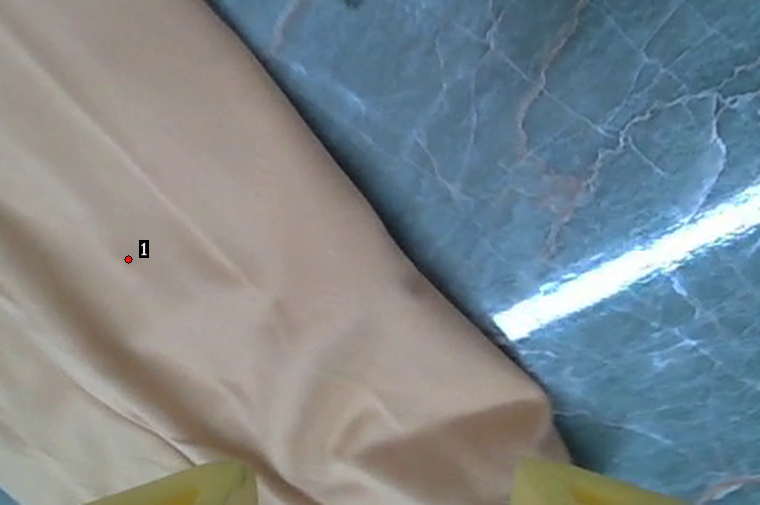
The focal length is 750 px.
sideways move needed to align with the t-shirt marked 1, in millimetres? That's 72mm left.
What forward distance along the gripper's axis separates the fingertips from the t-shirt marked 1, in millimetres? Roughly 116mm ahead of the tips.
